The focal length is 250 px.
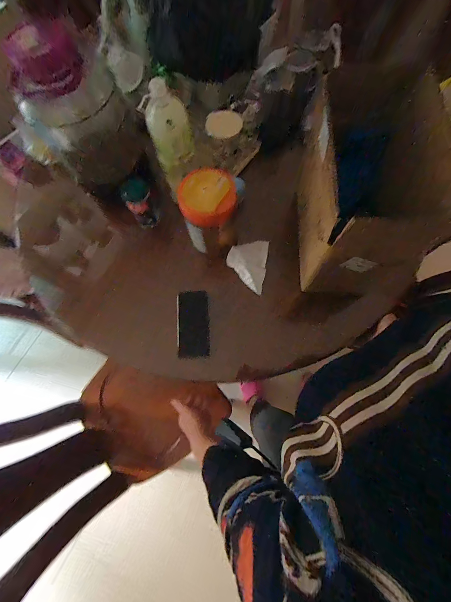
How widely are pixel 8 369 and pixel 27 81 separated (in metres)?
1.955

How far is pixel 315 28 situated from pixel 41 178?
1.456 metres

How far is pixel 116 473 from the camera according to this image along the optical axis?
0.852m

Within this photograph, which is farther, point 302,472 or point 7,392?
point 7,392

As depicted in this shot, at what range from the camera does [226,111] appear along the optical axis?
0.647 metres

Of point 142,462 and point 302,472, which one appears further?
point 142,462

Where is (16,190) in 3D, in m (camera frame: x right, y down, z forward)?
(-1.134, -0.597, 1.362)

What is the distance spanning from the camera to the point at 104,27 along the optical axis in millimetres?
769

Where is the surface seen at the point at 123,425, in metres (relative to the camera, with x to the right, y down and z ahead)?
(-0.388, 0.472, 0.953)

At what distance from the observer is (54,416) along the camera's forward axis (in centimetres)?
82.6

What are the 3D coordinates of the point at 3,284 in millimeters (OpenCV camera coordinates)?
(-815, -61, 924)

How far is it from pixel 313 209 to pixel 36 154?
33.81 inches

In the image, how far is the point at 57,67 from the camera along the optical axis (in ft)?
1.622

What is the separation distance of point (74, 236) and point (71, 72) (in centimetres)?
135.8

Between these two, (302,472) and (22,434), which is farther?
(22,434)

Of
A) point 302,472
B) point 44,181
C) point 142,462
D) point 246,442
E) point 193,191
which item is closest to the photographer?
point 302,472

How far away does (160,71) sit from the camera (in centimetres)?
74.9

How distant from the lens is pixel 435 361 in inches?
8.16

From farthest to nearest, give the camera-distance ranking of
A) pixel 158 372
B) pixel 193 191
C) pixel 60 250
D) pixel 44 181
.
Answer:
pixel 60 250
pixel 44 181
pixel 158 372
pixel 193 191

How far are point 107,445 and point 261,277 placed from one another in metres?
0.807

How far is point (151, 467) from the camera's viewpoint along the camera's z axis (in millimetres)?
922

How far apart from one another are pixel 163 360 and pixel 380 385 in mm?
988

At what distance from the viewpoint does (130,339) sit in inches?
41.51
